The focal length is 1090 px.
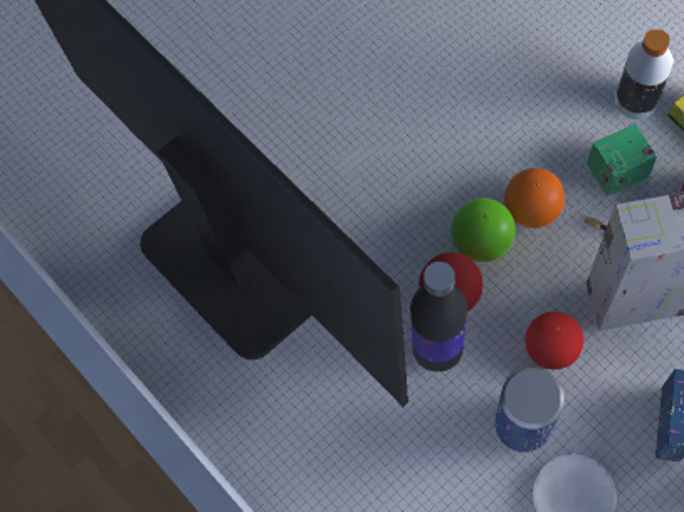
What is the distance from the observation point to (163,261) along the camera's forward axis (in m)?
1.326

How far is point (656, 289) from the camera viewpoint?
1.153 m

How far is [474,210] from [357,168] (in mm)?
182

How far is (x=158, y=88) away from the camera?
3.268 feet

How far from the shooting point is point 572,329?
1.204 m

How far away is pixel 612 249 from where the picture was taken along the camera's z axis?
3.683ft

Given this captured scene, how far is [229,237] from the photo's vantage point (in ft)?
3.902

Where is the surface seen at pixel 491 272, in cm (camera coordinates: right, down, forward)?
(18.0, 2.0, 130.0)

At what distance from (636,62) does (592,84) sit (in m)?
0.117

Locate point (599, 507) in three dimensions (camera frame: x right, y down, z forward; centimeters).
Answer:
(28.3, 27.8, 117.9)

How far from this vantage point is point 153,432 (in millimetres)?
687

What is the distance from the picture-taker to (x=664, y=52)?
125.0 centimetres
